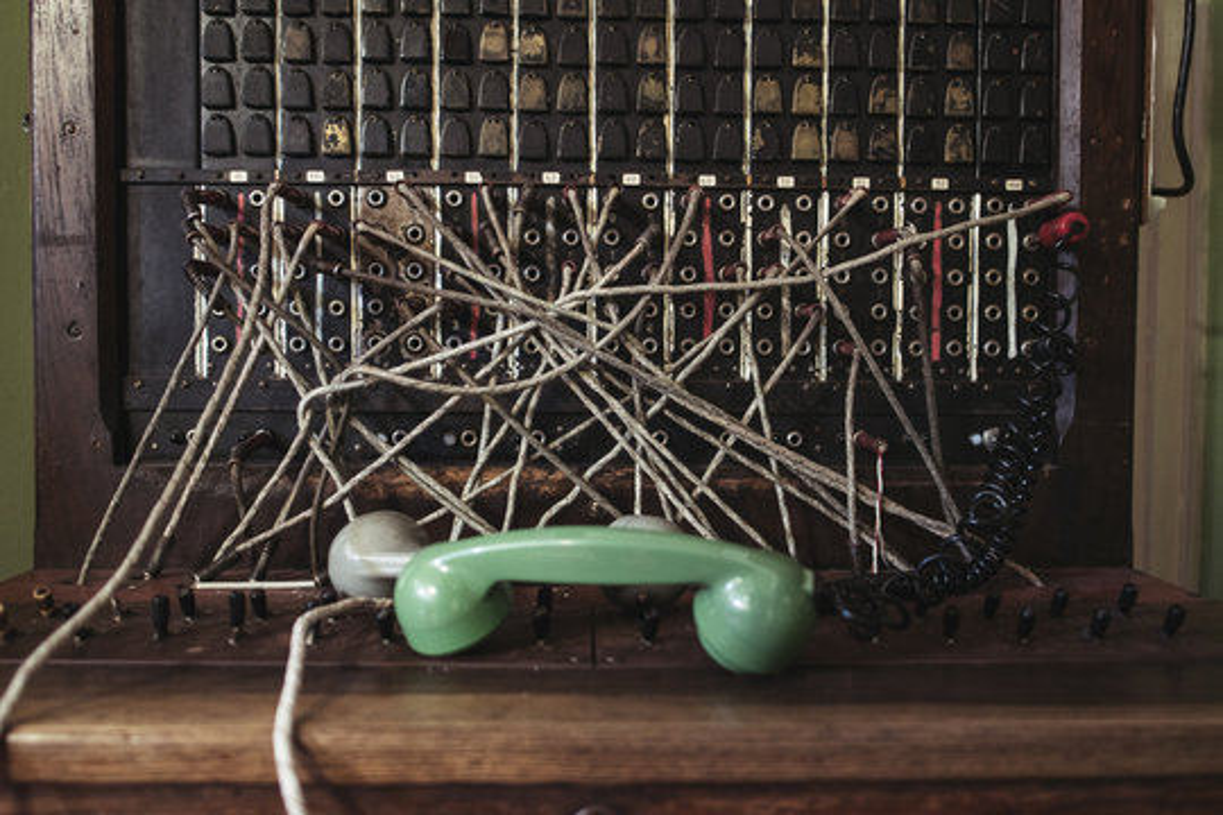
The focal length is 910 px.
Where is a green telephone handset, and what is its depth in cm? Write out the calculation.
Position in the image: (725, 596)
Edge pixels: (399, 578), (811, 596)
Apparent size = √((811 - 399)² + (596 - 578)²) = 412 px
Actual size ≈ 21.5 cm
Depth = focal length × actual size / apparent size = 910 × 21.5 / 412 = 47.5 cm
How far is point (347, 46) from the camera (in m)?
0.706
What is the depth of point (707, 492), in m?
0.675
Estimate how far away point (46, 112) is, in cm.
69.3
